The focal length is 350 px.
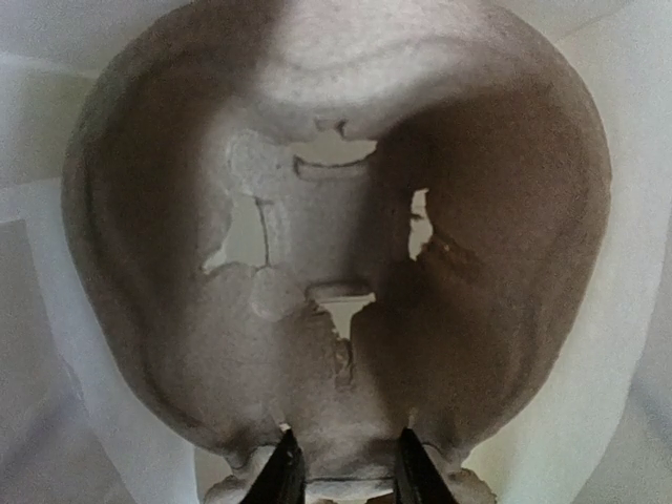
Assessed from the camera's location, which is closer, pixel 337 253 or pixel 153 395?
pixel 153 395

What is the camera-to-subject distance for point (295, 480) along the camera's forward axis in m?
0.075

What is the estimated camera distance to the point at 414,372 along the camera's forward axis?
0.305 feet

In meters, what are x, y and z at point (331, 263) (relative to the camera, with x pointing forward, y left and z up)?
(0.100, 0.004, 0.000)

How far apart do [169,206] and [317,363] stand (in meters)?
0.056

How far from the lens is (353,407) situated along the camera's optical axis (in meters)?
0.084

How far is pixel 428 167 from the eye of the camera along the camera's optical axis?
83mm

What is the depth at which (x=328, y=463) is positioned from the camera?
0.268 feet

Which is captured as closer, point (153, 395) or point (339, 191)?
point (153, 395)

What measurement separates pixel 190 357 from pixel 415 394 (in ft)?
0.194

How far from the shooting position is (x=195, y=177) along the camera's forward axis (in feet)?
0.238

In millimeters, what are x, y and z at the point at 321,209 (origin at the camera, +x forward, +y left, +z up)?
(94, 6, 14)

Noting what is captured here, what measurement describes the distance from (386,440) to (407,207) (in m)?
0.061

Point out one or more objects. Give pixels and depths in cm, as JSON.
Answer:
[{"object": "brown pulp tray", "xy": [315, 210], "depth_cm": 9.4}]

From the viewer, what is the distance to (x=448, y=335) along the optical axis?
0.296 feet

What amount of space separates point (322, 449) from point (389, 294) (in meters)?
0.048

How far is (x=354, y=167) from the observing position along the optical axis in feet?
0.294
